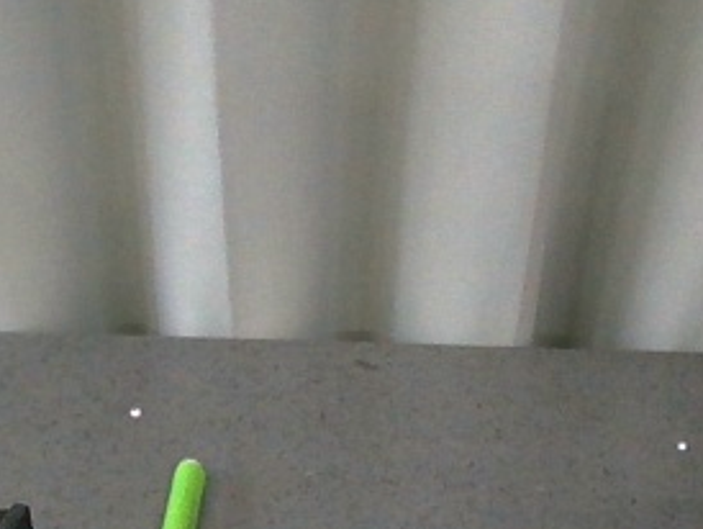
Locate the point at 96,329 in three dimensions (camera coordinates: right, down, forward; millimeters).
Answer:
(-170, 44, 679)

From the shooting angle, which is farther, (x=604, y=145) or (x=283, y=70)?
(x=604, y=145)

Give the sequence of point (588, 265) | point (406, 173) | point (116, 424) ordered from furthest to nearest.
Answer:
point (588, 265)
point (406, 173)
point (116, 424)

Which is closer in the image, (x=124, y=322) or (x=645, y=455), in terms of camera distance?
(x=645, y=455)

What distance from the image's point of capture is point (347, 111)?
598 millimetres

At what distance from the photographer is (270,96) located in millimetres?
571

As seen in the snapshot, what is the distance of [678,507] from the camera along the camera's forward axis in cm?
52.4

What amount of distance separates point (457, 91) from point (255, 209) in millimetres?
134

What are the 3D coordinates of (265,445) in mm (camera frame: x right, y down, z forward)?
(-47, 99, 553)

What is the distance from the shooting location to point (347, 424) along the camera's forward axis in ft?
1.885

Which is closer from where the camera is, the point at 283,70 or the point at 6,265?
the point at 283,70

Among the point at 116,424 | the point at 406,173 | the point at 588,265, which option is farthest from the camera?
the point at 588,265

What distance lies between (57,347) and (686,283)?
0.390 metres

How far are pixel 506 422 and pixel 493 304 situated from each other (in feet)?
0.279

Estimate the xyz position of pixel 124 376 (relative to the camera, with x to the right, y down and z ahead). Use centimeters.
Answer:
(-13.6, 6.7, 61.0)

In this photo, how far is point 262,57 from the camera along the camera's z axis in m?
0.558

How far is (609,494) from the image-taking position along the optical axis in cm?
53.2

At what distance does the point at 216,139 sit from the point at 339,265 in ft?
0.414

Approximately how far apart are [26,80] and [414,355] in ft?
0.924

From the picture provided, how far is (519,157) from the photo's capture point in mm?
586

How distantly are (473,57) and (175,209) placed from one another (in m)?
0.194

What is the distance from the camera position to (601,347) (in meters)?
0.683

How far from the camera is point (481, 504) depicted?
1.699 ft
